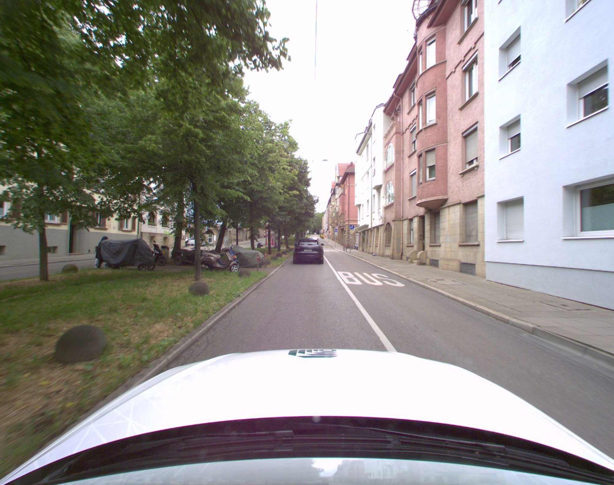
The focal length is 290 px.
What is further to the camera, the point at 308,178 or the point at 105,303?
the point at 308,178

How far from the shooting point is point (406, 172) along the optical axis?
74.2ft

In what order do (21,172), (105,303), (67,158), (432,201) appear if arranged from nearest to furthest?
(21,172) → (67,158) → (105,303) → (432,201)

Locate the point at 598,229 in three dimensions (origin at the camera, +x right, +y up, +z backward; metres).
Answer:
(7.30, 0.33, -7.28)

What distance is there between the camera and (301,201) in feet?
93.5

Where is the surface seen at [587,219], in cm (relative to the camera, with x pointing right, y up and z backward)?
(749, 62, -775)

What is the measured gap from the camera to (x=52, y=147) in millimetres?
4360

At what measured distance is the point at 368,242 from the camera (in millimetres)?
33618

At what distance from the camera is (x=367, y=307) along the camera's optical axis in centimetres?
660

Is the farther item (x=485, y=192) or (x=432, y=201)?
(x=432, y=201)

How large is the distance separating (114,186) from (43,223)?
197 cm

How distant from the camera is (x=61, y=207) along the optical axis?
8.77 meters

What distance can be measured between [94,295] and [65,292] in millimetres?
1128

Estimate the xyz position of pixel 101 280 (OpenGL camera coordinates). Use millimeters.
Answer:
(-6463, -1187, -9337)

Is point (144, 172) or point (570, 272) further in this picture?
point (144, 172)

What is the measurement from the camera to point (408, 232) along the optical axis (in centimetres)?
2203

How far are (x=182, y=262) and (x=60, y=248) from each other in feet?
40.9

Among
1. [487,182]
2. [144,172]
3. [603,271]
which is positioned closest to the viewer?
[603,271]

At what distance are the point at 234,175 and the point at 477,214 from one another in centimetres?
1081

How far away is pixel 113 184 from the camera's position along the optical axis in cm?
885

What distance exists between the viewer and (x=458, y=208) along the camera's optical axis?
14.4 m

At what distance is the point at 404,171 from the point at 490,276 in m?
13.9

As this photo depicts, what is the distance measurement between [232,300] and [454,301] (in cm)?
590
